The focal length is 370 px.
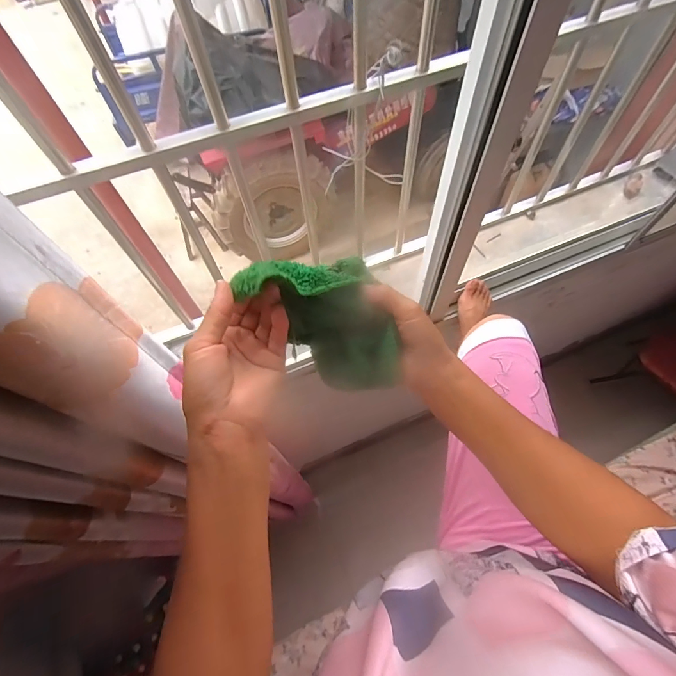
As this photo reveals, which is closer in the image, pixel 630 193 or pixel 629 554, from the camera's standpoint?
pixel 629 554

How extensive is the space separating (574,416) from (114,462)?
2.365m

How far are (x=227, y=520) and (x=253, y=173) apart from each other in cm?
260.1

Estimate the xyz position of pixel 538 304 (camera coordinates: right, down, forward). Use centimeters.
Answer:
(105.6, -17.7, 195.5)

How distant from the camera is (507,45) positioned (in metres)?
0.405

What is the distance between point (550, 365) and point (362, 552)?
141.5 cm

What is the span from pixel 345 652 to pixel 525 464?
0.645ft

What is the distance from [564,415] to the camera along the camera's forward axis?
2157mm

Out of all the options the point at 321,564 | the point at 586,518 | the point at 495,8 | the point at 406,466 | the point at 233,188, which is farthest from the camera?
the point at 233,188

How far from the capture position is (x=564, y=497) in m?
0.294

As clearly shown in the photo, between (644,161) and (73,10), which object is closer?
(73,10)

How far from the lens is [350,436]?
1.771 meters

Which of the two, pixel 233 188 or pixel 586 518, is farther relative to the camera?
pixel 233 188

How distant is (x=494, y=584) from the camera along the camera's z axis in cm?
22.8

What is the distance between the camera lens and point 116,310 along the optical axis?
1.127 feet

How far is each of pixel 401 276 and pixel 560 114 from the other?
0.692m

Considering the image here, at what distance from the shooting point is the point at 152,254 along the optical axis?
1.983 meters

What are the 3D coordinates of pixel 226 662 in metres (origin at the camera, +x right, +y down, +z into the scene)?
(-0.071, 0.206, 0.235)

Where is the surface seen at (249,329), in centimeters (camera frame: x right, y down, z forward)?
(-7.4, -0.7, 30.9)

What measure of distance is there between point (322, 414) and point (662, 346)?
161.2cm

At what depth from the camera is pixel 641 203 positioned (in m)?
1.128

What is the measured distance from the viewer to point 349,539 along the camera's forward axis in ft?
5.423

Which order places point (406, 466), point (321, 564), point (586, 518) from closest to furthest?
point (586, 518)
point (321, 564)
point (406, 466)
